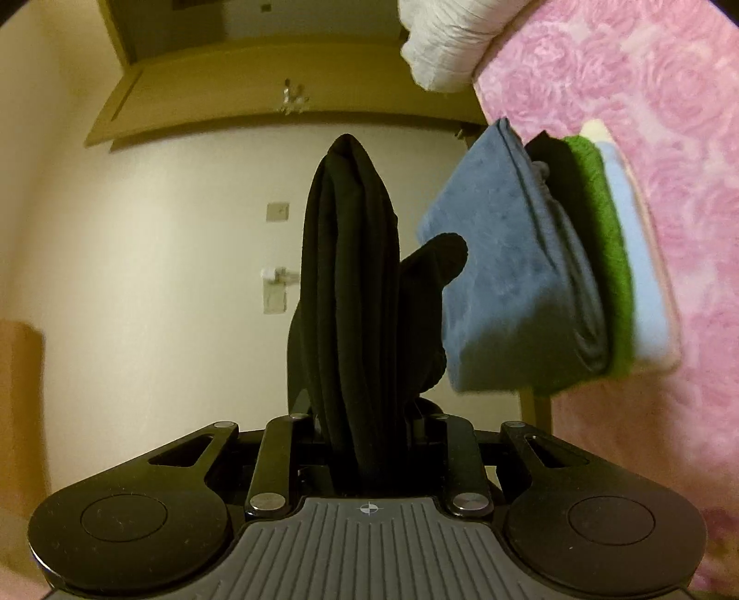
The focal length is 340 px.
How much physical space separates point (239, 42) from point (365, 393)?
221.4 centimetres

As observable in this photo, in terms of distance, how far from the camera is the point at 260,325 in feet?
4.234

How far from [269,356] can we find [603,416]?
3.717ft

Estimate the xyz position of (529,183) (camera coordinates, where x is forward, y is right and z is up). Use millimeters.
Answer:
(271, 144, 124)

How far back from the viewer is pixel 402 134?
1586 mm

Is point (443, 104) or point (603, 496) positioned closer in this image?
point (603, 496)

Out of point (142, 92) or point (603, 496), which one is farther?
point (142, 92)

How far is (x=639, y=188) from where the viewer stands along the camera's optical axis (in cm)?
31.1

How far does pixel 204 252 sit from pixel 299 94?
2.834 feet

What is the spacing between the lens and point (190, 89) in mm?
1260

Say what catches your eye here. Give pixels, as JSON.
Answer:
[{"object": "pink rose-patterned bedcover", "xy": [646, 116]}]

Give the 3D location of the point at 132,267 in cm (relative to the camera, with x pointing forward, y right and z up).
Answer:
(122.7, -103.0, 23.0)

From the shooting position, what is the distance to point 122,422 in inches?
43.53

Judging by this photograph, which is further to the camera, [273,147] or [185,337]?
[273,147]

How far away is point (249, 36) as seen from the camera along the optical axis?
146.7 centimetres

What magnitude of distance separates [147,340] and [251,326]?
0.459 metres

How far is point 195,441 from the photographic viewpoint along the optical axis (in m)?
0.074

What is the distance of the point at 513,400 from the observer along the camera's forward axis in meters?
1.367
